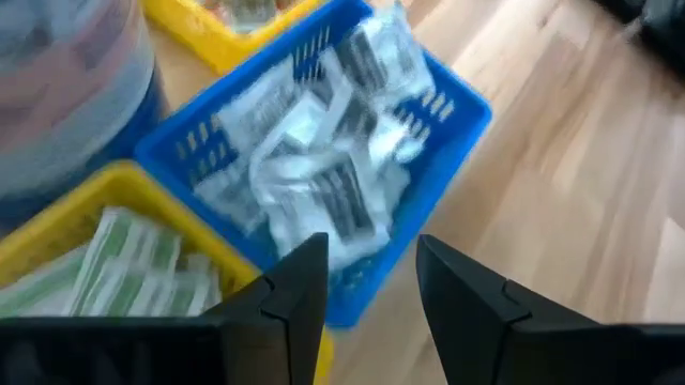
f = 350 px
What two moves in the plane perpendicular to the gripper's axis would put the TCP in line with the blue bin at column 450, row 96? right by 5.2 cm, up by 4.0 cm
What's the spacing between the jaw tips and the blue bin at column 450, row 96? 13.4 cm
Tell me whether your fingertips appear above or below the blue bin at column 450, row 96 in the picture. below
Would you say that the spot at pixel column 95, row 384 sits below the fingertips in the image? yes
